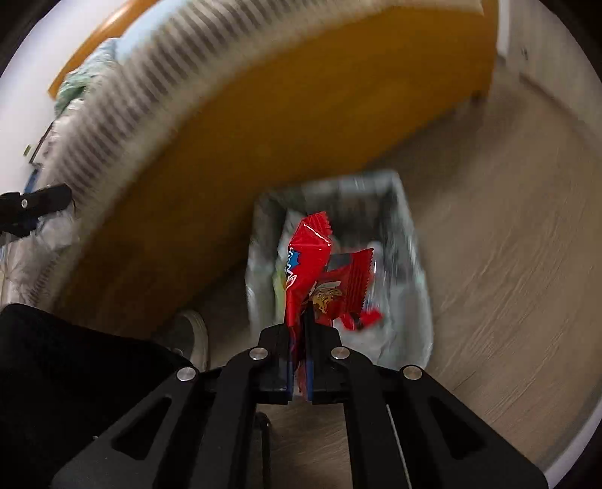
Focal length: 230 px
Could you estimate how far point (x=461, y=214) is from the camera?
It's roughly 40.4cm from the lens.
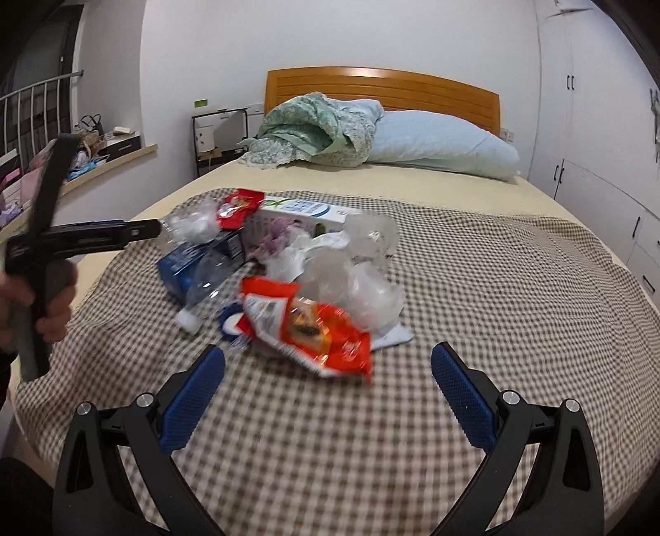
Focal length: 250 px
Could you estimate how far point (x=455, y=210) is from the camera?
It's roughly 62.3cm from the lens.
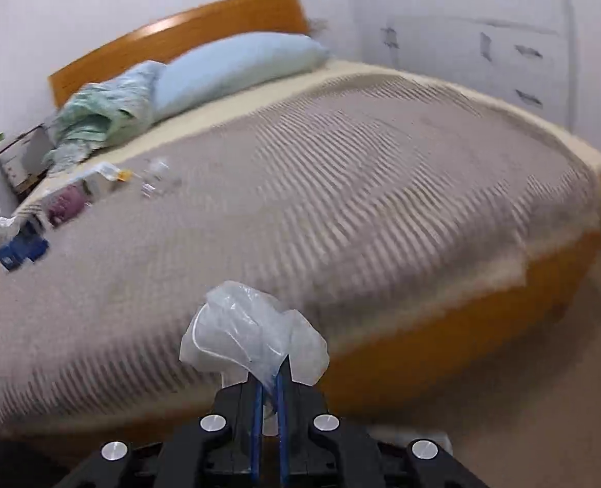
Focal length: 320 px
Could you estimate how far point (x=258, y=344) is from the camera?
It's roughly 11.3cm from the lens.
